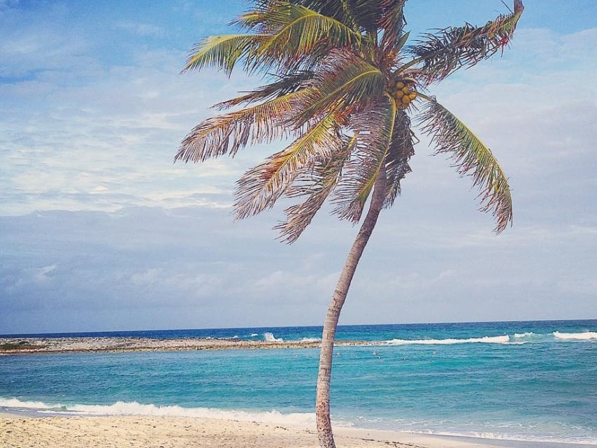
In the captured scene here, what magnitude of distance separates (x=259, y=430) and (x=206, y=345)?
4892 centimetres

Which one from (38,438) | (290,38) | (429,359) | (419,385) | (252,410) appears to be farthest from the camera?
(429,359)

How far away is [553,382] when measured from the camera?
2580 centimetres

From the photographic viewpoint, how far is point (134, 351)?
59.4 m

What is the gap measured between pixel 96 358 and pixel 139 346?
15.2 m

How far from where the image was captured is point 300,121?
836 cm

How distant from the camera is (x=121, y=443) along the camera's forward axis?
505 inches

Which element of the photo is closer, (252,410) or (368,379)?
(252,410)

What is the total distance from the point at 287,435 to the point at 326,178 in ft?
26.3

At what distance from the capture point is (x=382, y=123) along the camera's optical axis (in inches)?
325

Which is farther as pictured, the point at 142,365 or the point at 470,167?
the point at 142,365

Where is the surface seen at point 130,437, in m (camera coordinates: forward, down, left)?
(13.46, 4.70, 3.69)

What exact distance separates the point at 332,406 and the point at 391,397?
2.74 meters

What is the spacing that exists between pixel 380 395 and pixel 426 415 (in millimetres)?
4663

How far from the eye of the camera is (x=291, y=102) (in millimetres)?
8712

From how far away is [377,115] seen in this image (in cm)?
839

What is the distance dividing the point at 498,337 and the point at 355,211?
6549 centimetres

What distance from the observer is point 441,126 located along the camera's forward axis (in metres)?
9.02

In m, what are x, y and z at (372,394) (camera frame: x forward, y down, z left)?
(24.15, 6.80, -2.97)

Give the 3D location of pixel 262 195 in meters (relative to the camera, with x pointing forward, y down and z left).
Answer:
(8.21, -0.39, 0.48)

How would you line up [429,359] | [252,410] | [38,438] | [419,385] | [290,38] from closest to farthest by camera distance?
[290,38] < [38,438] < [252,410] < [419,385] < [429,359]

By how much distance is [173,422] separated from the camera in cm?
1597

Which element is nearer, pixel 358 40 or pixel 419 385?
pixel 358 40
